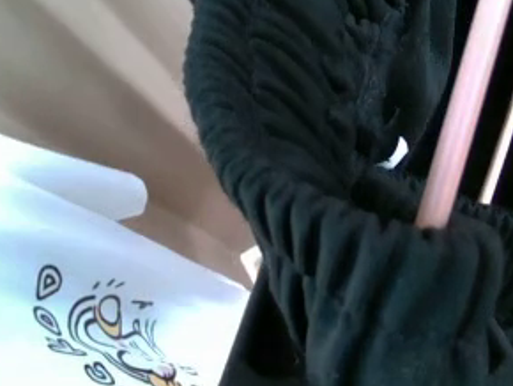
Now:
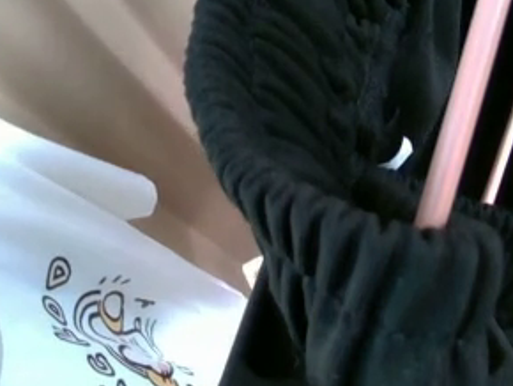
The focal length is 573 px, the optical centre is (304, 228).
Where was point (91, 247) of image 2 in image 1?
[82, 252]
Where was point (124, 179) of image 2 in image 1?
[112, 179]
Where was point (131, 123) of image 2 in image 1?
[117, 119]
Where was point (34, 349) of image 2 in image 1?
[27, 364]
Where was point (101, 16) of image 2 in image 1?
[76, 11]
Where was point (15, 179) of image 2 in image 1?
out of view
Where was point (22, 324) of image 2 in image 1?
[13, 339]
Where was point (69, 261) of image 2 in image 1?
[60, 268]
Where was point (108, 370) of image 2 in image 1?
[108, 379]
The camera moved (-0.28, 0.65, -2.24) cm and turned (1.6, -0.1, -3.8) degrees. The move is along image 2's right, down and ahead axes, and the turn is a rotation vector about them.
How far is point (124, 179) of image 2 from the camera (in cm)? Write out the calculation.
Match in image 1: (112, 179)
Lens distortion: small
Without the rotation = (112, 179) rotated by (-1.6, 0.1, 3.8) degrees = (117, 183)
Disparity in x = 117 - 124 = -7 px, too small to triangulate
Depth by eye ≈ 69.6 cm
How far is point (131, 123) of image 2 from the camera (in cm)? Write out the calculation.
Match in image 1: (117, 119)
Lens distortion: small
Without the rotation = (117, 119) rotated by (-1.6, 0.1, 3.8) degrees = (126, 124)
Disparity in x = 126 - 131 = -5 px, too small to triangulate
Depth by eye ≈ 91.1 cm
